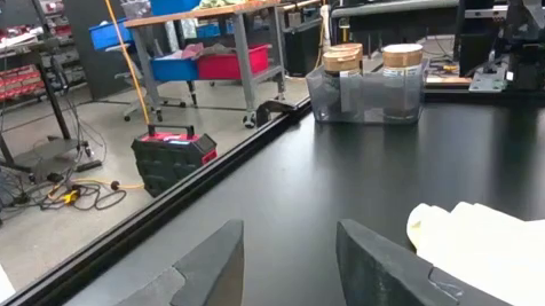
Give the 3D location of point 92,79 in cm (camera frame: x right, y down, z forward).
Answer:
(-224.0, -90.8, 453.9)

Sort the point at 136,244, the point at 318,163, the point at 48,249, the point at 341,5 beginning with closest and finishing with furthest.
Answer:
1. the point at 136,244
2. the point at 318,163
3. the point at 341,5
4. the point at 48,249

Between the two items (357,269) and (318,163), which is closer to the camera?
(357,269)

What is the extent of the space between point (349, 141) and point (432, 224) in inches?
11.17

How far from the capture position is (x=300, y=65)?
4.642 m

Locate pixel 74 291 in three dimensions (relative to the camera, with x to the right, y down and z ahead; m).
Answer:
(-0.189, 0.132, 0.340)

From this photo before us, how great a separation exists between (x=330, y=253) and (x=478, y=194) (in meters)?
0.184

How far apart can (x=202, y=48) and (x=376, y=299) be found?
143.09 inches

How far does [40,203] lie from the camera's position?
244.8 cm

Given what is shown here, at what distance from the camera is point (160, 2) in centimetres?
317.4

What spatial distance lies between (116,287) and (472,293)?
1.143ft

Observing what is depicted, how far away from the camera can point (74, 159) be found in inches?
116.34

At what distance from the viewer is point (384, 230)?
14.41 inches

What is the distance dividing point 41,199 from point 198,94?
7.888ft

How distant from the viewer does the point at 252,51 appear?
324.4 cm

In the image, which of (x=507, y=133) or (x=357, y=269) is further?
(x=507, y=133)

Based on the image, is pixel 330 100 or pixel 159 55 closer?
pixel 330 100

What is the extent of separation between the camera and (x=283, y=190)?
470 mm

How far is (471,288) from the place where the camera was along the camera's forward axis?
2.60 inches

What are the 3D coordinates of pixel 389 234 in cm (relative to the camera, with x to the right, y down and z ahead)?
(11.3, 7.9, 36.1)

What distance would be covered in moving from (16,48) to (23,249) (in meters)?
1.515

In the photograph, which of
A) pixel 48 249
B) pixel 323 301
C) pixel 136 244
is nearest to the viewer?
pixel 323 301

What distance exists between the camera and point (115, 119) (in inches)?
159.20
